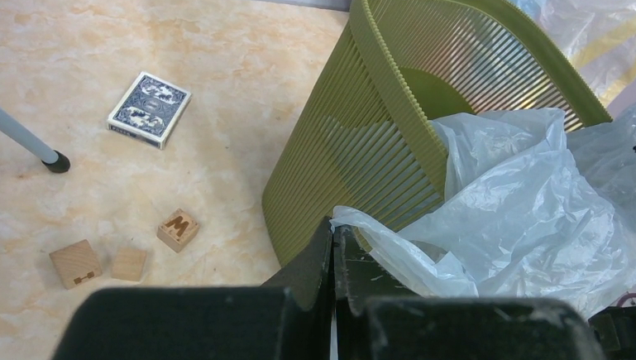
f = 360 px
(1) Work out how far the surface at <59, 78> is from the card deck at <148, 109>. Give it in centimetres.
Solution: 10.7 cm
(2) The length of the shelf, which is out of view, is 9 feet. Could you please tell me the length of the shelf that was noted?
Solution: The shelf's noted length is 9 feet.
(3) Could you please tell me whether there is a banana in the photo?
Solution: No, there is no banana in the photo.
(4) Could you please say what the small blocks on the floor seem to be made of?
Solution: The small blocks seem to be made of wood.
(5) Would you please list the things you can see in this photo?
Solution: I can see a green slatted basket, a translucent plastic bag, a deck of cards, three small wooden blocks, part of a thin grey leg with a black tip, and a dark gripper.
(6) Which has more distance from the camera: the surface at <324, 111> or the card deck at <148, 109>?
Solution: the card deck at <148, 109>
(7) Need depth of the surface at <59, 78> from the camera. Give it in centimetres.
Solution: 43.5 cm
